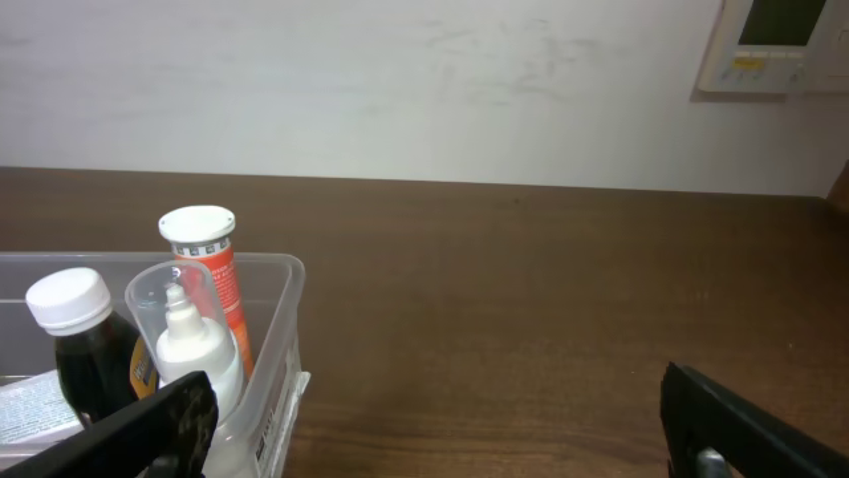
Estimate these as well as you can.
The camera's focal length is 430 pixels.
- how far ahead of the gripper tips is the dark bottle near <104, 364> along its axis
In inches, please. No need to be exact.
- 4 inches from the fingertips.
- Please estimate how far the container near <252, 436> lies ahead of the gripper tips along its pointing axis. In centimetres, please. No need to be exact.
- About 5 centimetres, forward only.
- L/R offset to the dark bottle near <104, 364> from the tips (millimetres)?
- 162 millimetres left or so.
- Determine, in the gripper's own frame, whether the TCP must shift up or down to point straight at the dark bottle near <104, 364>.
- You'd move down.
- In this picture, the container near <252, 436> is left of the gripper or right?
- Left, as far as I can tell.
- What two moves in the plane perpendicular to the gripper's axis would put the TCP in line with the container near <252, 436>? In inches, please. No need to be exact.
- Move 3 inches left and 3 inches down.
